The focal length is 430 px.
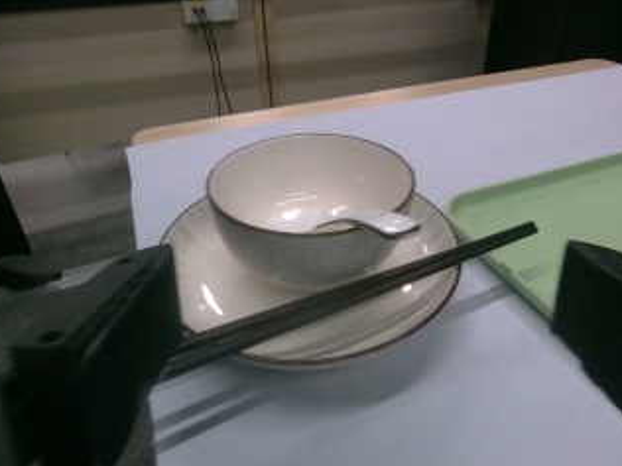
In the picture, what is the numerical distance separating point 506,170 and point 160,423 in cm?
34.8

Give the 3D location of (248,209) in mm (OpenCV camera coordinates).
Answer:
(-39, -15, 272)

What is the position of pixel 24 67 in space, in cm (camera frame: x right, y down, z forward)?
(-87.6, -50.6, 131.9)

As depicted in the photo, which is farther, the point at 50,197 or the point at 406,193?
the point at 50,197

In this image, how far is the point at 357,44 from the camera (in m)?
1.69

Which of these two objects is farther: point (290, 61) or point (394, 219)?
point (290, 61)

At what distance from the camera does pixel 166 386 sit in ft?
0.72

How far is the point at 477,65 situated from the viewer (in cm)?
196.0

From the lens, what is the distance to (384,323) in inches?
9.26

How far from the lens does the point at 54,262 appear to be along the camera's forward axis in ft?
4.38

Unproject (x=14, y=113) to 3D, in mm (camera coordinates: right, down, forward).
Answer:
(-943, -383, 1374)

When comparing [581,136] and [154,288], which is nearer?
[154,288]

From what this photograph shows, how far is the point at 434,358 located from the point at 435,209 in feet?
0.33

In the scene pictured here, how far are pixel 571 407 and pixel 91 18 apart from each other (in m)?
1.56

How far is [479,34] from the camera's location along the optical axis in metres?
1.87

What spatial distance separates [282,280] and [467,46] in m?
2.00

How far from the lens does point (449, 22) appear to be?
1788 mm

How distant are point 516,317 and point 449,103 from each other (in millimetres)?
357

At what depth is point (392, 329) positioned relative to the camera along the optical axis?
0.23 meters

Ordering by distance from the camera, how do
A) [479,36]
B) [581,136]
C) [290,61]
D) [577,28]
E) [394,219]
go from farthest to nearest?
[479,36] > [290,61] > [577,28] > [581,136] > [394,219]

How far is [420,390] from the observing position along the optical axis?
0.21 metres

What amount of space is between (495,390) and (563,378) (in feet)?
0.12

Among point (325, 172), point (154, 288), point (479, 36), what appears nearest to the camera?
point (154, 288)
